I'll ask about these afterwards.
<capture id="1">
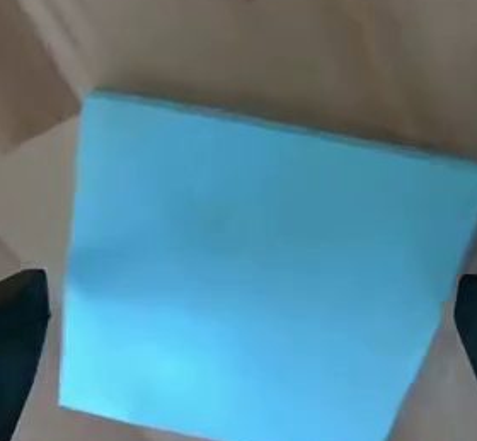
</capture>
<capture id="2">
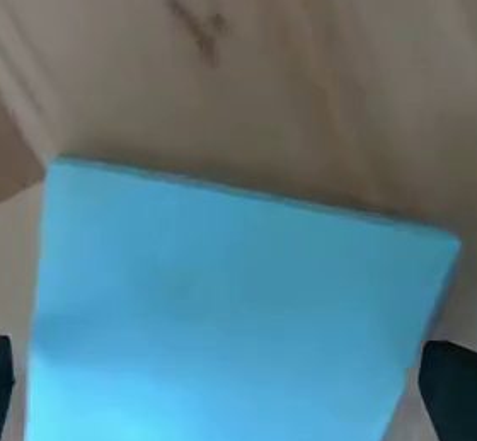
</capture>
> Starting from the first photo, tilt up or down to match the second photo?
Up
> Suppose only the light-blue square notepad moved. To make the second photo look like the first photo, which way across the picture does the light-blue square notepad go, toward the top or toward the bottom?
Toward the top
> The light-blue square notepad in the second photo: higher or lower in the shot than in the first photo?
Lower
